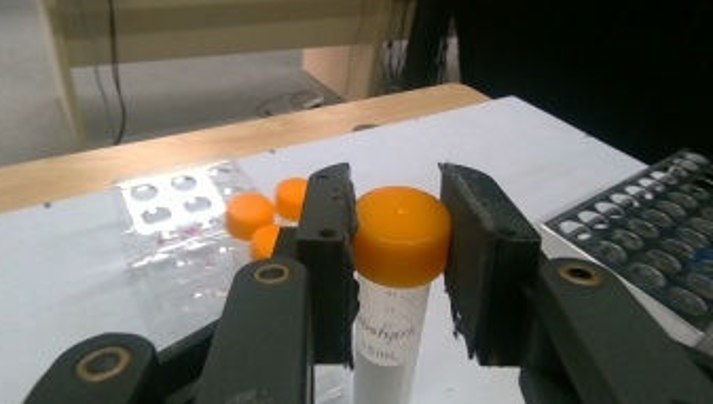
Operator: What margin of depth does point (159, 96) have over point (682, 89)? Use inches. Just the number.
Robot: 38.0
Operator: Which one is farther, camera-wise: point (43, 108) or point (87, 326)?
Robot: point (43, 108)
Operator: which is deeper the orange-capped tube at (388, 292) or point (695, 218)
Robot: point (695, 218)
Operator: How much distance separates the camera from point (409, 111)? Use inches. Just the number.
Robot: 24.9
Operator: At what distance from the camera does point (699, 248) appear? Use inches. Just the number.
Robot: 11.8
Operator: What is the true 3D distance from the orange-capped tube at (388, 292) to point (87, 326)? Use inches. Just the number.
Robot: 9.8
